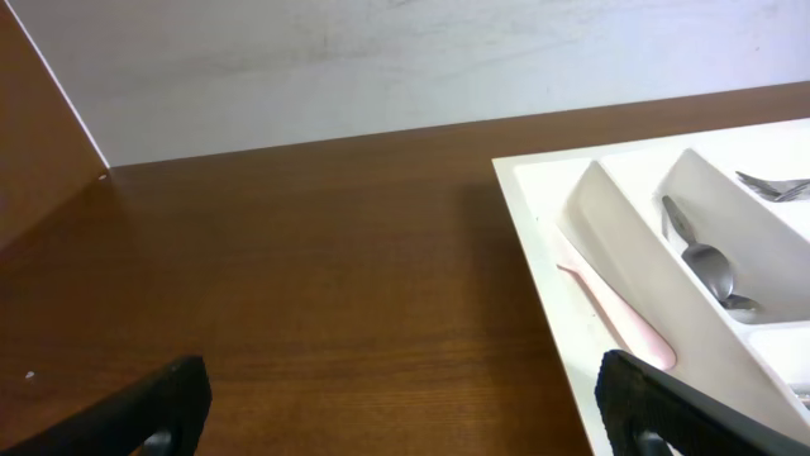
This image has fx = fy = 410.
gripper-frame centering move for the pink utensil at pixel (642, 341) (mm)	right: 157 and down: 113
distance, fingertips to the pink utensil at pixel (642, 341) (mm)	238
